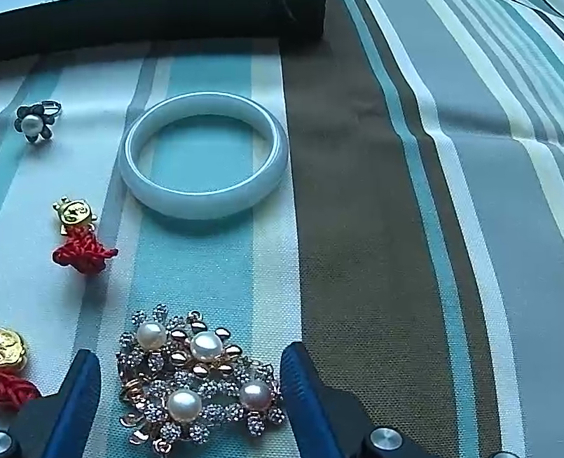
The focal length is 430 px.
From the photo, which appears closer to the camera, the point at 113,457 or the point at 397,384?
the point at 113,457

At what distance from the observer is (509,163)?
0.193 m

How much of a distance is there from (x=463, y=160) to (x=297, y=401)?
0.477 ft

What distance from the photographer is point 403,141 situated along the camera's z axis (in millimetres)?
193

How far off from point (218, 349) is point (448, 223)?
0.345 ft

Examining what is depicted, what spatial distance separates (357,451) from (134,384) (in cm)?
7.3

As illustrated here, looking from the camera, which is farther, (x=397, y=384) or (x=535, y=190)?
(x=535, y=190)

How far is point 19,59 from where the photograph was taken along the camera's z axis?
0.752 feet

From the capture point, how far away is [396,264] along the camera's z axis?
15.5 cm

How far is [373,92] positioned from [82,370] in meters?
0.187

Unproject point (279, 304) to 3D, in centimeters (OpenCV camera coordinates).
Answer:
(-0.1, 2.5, 14.3)

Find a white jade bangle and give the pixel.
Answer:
[204,164]

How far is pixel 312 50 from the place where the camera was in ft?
0.771

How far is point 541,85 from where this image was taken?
0.801 feet

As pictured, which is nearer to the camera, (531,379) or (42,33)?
(531,379)

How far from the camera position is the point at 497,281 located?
15.4 centimetres

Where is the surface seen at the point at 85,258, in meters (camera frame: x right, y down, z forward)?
(-0.066, 0.010, 0.134)

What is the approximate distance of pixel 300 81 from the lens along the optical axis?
0.215 meters

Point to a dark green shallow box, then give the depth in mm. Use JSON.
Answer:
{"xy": [108, 31], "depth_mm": 227}
